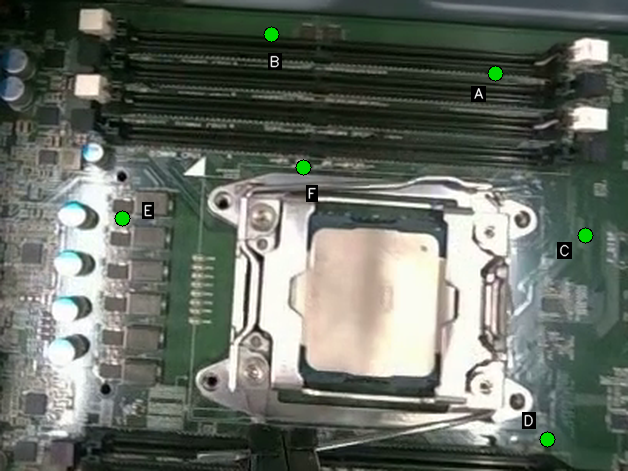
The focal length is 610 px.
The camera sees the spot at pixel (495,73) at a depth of 19.9 centimetres.
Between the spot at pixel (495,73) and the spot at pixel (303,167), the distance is 6.8 centimetres.
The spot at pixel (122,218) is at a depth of 18.5 centimetres.
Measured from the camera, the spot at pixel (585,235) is 20.2 centimetres away.
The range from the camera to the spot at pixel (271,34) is 19.3 centimetres.
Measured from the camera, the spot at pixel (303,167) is 19.2 centimetres away.
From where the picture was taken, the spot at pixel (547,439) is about 19.7 centimetres away.
